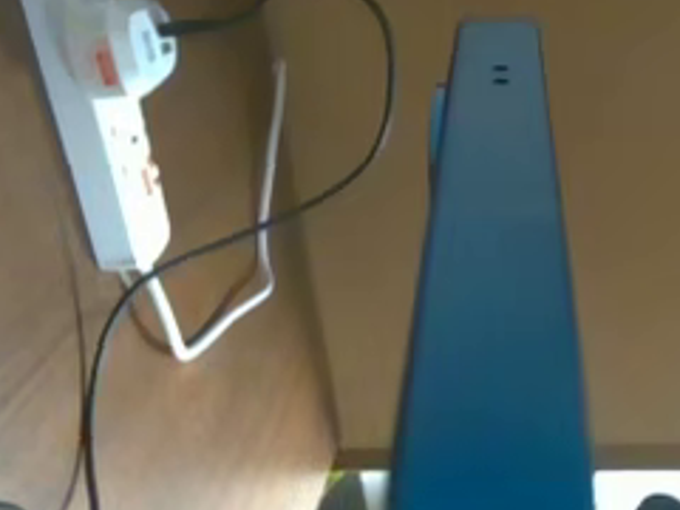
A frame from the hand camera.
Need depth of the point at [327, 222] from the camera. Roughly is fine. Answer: I'd say 99 centimeters.
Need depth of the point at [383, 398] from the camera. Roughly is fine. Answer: I'd say 106 centimeters.
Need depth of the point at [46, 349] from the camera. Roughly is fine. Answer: I'd say 51 centimeters.
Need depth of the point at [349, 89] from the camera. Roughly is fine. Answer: I'd say 93 centimeters.
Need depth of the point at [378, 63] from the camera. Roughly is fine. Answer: I'd say 91 centimeters.
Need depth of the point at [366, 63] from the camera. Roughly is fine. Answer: I'd say 91 centimeters.
